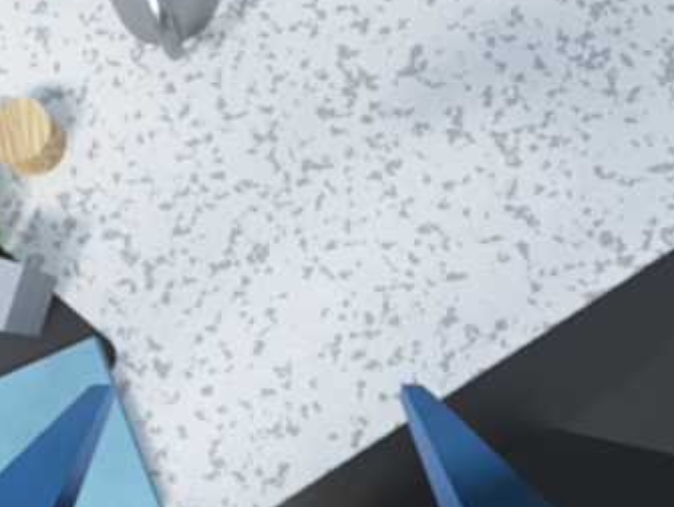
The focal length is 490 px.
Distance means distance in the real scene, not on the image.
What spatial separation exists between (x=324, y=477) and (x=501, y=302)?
0.683 metres

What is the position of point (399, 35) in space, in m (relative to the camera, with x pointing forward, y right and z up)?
(0.326, 0.033, 0.126)

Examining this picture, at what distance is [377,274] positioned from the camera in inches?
11.43

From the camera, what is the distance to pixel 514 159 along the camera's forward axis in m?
0.312

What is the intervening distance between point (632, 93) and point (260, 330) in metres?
0.248

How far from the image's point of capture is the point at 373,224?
0.297 m

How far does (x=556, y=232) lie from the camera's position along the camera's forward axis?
0.304m

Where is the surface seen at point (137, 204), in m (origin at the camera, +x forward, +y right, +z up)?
(0.290, -0.121, 0.029)

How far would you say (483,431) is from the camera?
0.894 metres

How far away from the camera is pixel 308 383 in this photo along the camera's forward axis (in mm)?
272

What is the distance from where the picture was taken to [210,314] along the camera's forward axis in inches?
10.91

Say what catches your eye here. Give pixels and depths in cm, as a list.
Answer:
- cylinder (25, 135): 27.3 cm
- tile (23, 411): 24.7 cm

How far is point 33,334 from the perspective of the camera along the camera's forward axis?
25.9 cm
